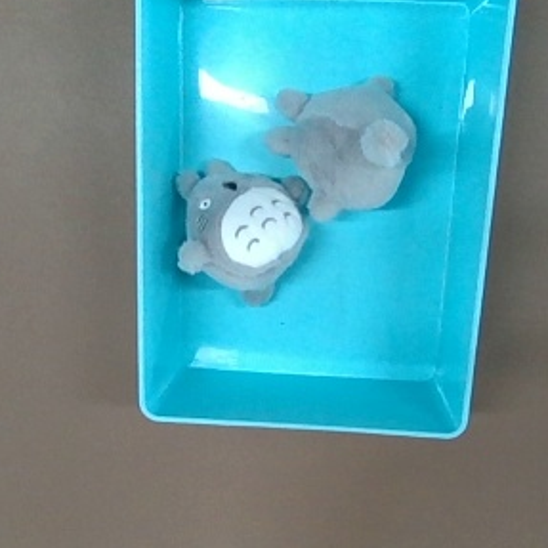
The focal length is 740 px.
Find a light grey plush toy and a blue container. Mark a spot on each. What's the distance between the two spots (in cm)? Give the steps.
Light grey plush toy: at (348, 142), depth ≈ 51.9 cm
Blue container: at (361, 342), depth ≈ 63.1 cm
Gap in the image plane ≈ 14.2 cm
Depth gap = 63.1 - 51.9 = 11.2 cm
Distance = sqrt(gap in the image plane^2 + depth gap^2) = sqrt(14.2^2 + 11.2^2) = 18.1 cm
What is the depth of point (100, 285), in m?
0.632
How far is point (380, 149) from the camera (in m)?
0.494
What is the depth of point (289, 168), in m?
0.597
